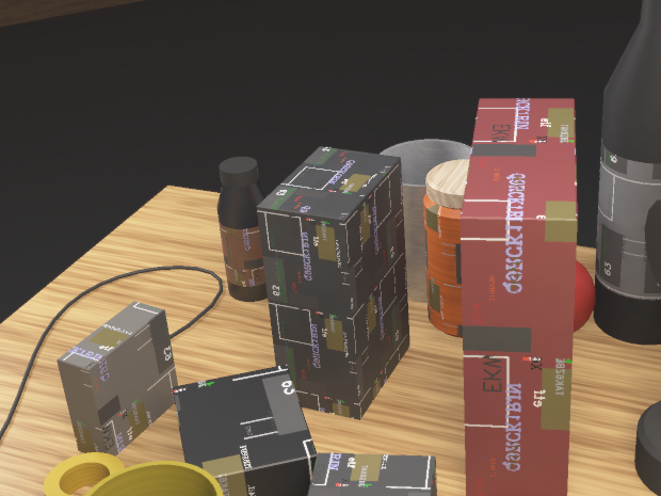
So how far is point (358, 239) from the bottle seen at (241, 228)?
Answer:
188mm.
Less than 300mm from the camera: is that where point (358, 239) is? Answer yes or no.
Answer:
No.
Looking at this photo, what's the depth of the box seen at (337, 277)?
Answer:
739mm.
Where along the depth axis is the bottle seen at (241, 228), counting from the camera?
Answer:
906mm.
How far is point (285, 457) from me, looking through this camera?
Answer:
655mm.
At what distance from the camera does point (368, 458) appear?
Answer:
639mm.
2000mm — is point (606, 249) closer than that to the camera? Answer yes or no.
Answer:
Yes.
